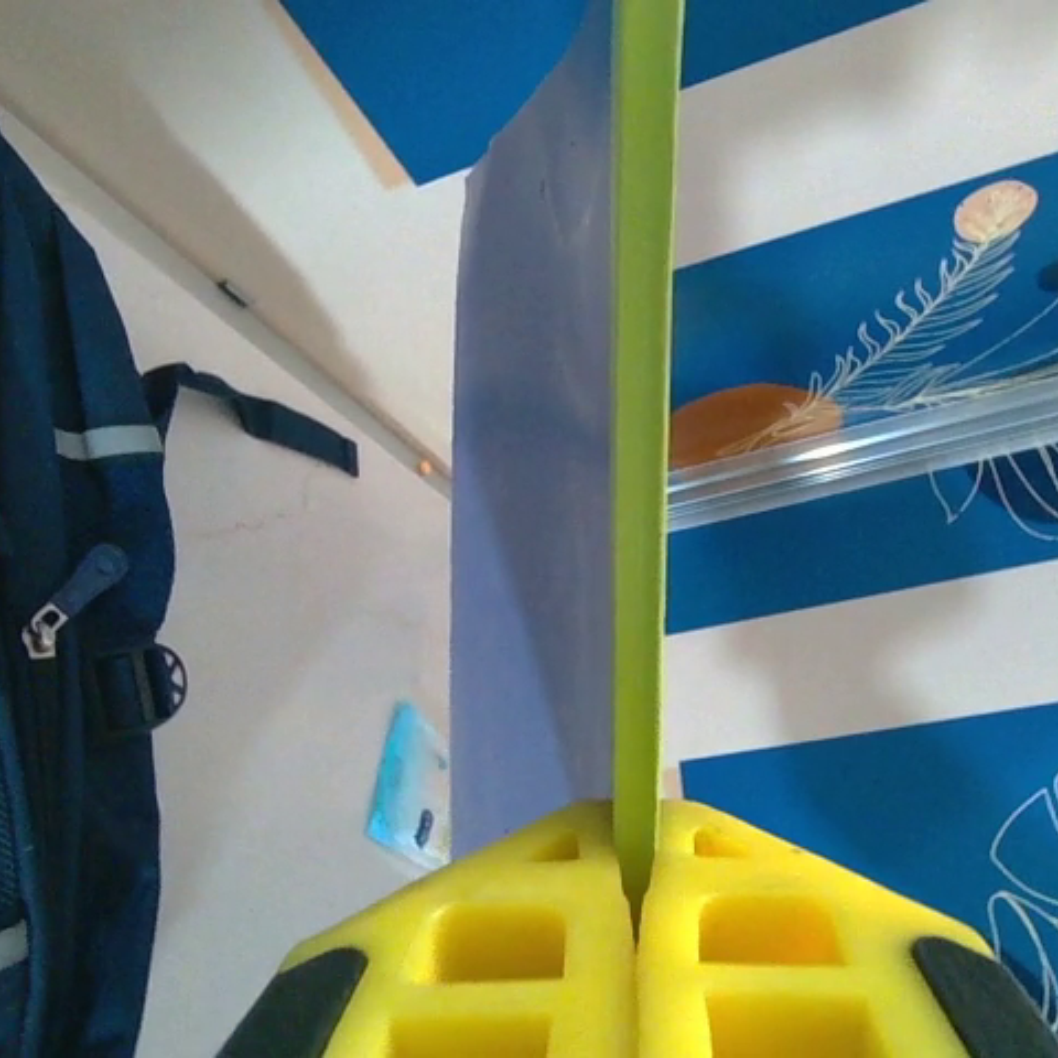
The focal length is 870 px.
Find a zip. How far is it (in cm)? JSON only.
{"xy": [102, 567], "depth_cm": 30.0}
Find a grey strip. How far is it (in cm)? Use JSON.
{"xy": [3, 948], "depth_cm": 23.2}
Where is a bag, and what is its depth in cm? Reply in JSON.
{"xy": [47, 682], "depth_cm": 27.5}
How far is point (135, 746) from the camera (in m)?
0.300
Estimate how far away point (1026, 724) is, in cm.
65.1
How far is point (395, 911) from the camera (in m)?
0.069
